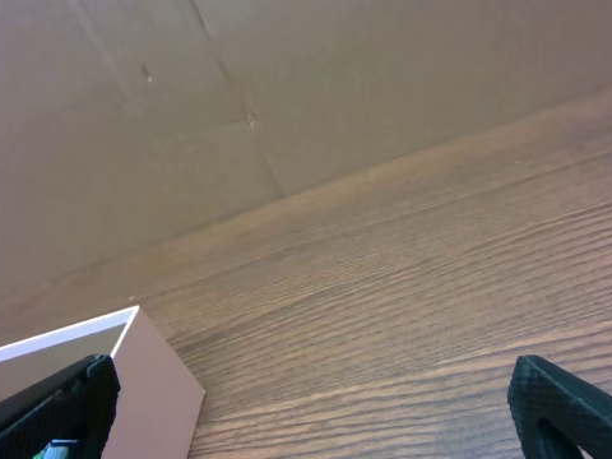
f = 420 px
Q: How much farther than pixel [455, 125] is pixel [112, 235] from the camera? Answer in a sentence.
A: Behind pixel [455, 125], at a greater camera distance, sits pixel [112, 235], by 9.4 centimeters.
Q: Hey, which is nearer the camera, pixel [412, 27] or pixel [281, 156]? Answer in a sentence.
A: Checking pixel [412, 27] against pixel [281, 156], the one with less depth is pixel [412, 27].
Q: Estimate how far from the lens pixel [610, 404] is. Answer in a sentence.
A: The distance from the camera to pixel [610, 404] is 6.8 centimeters.
